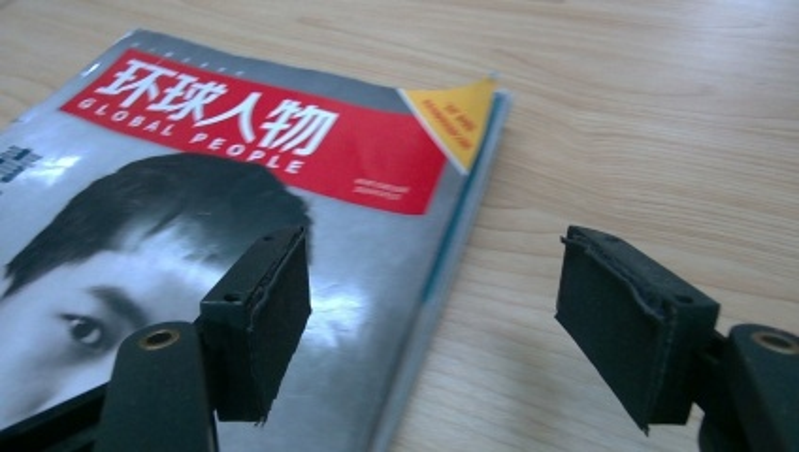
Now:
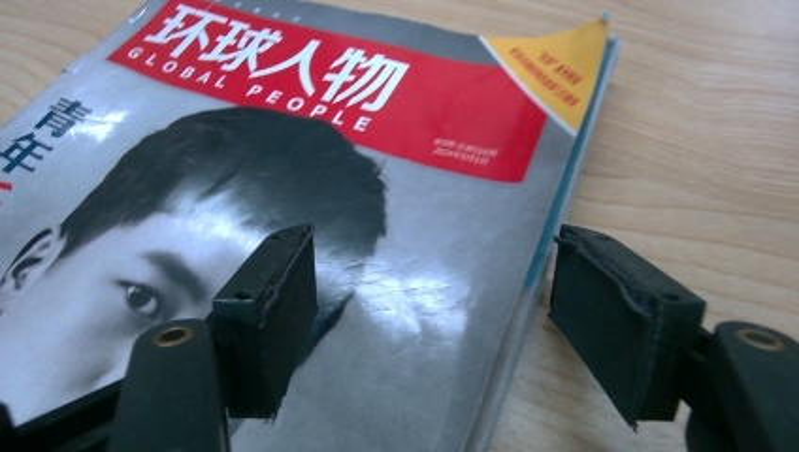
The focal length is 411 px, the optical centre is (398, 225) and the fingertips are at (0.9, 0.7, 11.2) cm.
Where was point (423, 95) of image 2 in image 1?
[348, 141]
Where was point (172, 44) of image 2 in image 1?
[123, 95]
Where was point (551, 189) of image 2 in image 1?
[445, 220]
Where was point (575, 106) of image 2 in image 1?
[468, 150]
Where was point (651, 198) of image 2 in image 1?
[538, 225]
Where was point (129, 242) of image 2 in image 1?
[75, 278]
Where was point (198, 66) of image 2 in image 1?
[147, 116]
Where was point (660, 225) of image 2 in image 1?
[544, 247]
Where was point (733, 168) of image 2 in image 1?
[603, 198]
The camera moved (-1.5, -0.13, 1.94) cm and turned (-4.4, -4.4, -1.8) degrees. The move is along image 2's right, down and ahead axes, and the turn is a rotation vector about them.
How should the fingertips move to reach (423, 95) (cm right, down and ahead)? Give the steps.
Match in image 1: (348, 141)
Lens distortion: small
Without the rotation = (348, 141) rotated by (4.4, 4.4, 1.8) degrees = (382, 107)
Shift in x = 382 - 423 = -41 px
Pixels from centre = 382 - 398 = -16 px
Depth = (focal length × move right - pixels from centre × move ahead) / shift = (411 × (-1.5) - (-16) × 1.94) / (-41) = (-616.5 - (-31.04)) / (-41) = -585.46 / (-41) = 14.3 cm
Right of the camera = (x - centre x) × depth / focal length = (423 - 398) × 14.3 / 411 = 0.9 cm
Down from the camera = (y - centre y) × depth / focal length = (95 - 225) × 14.3 / 411 = -4.5 cm
Offset = (right, down, depth) - fingertips = (0.9, -4.5, 14.3) - (0.9, 0.7, 11.2) = (0.0, -5.2, 3.1) cm
Is that point where the fingertips would close? no
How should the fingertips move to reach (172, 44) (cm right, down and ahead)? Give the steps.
Match in image 1: (123, 95)
Lens distortion: small, but there's too little parallax to triangulate reliably
Estimated depth ≈ 17.7 cm
Right of the camera = (x - centre x) × depth / focal length = (172 - 398) × 17.7 / 411 = -9.7 cm
Down from the camera = (y - centre y) × depth / focal length = (44 - 225) × 17.7 / 411 = -7.8 cm
Offset = (right, down, depth) - fingertips = (-9.7, -7.8, 17.7) - (0.9, 0.7, 11.2) = (-10.6, -8.5, 6.5) cm
Is that point where the fingertips would close? no
